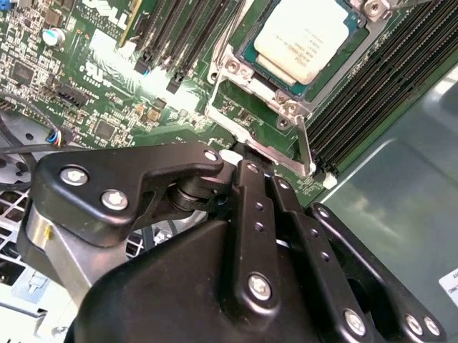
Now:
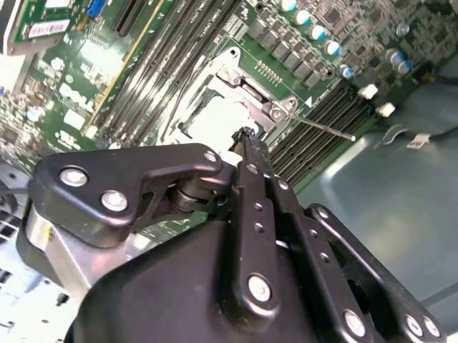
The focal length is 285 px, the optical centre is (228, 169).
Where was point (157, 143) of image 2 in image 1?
[211, 68]
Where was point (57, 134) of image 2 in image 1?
[82, 68]
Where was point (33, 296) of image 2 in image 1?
hidden
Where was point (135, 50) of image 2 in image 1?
out of view
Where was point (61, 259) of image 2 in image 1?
on the gripper
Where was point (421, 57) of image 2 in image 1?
out of view
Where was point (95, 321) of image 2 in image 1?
on the gripper
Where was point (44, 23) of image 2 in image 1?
out of view
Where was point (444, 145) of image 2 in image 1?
out of view
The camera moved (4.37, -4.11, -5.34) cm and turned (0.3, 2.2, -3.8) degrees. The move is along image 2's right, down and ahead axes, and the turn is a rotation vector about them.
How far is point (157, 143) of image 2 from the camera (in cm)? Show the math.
In image 1: (211, 68)
Lens distortion: small
With the camera's turn undone = (211, 68) rotated by (-0.3, -2.2, 3.8) degrees = (207, 68)
Parallax in y = 68 − 143 = -75 px
Pixels from centre = 68 − 169 = -101 px
Depth = (focal length × move down − pixels from centre × move ahead) / parallax = (285 × (-4.11) − (-101) × (-5.34)) / (-75) = (-1171.35 − 539.34) / (-75) = -1710.69 / (-75) = 22.8 cm
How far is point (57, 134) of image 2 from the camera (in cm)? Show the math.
In image 1: (82, 68)
Lens distortion: small
With the camera's turn undone = (82, 68) rotated by (-0.3, -2.2, 3.8) degrees = (75, 58)
Parallax in y = 58 − 134 = -76 px
Pixels from centre = 58 − 169 = -111 px
Depth = (focal length × move down − pixels from centre × move ahead) / parallax = (285 × (-4.11) − (-111) × (-5.34)) / (-76) = (-1171.35 − 592.74) / (-76) = -1764.09 / (-76) = 23.2 cm
